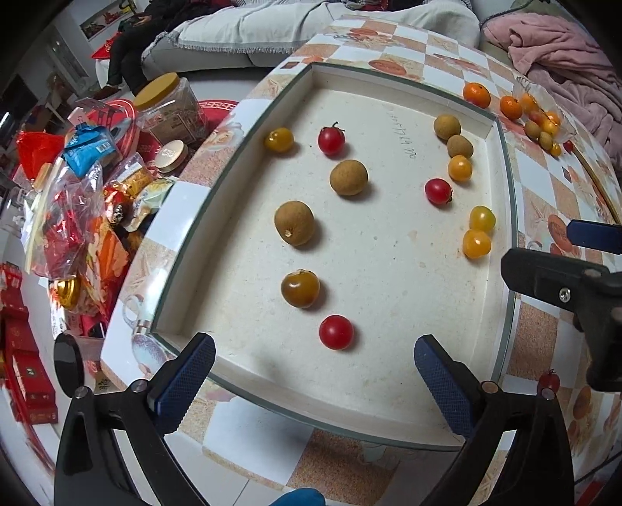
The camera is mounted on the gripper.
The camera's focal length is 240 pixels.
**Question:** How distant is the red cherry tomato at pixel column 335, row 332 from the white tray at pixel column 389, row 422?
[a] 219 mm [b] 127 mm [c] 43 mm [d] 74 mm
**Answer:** d

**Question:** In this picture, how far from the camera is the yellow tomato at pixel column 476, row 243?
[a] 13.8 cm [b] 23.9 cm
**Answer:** a

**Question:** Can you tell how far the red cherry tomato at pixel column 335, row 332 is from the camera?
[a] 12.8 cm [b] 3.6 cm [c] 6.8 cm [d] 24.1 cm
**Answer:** a

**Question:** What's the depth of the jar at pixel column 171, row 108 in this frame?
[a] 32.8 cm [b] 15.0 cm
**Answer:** a

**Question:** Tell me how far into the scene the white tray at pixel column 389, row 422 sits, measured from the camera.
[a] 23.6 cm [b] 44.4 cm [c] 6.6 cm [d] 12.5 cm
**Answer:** d

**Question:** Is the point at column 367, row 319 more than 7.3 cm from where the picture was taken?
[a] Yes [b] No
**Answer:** a

